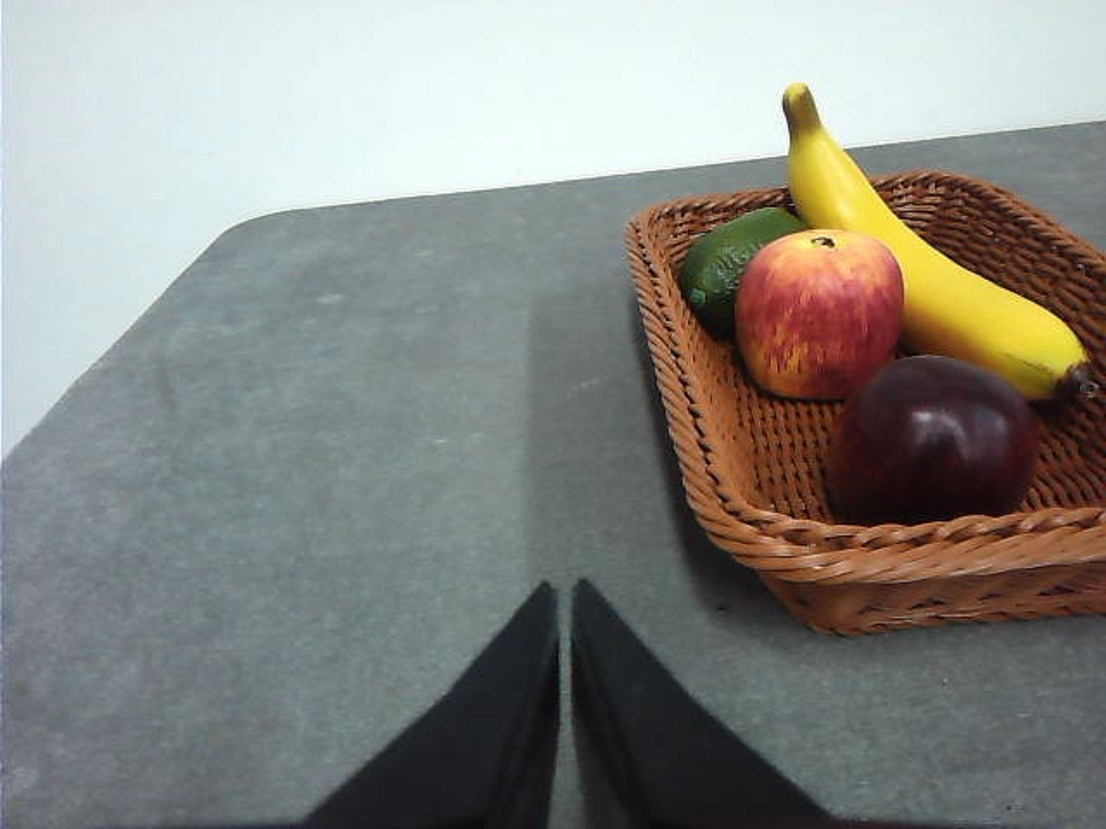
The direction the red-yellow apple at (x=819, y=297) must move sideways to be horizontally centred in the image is left.
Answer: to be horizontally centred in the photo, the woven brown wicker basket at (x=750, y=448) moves left.
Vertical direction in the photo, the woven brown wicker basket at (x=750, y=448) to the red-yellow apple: up.
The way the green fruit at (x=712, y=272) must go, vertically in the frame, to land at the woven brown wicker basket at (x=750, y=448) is down.
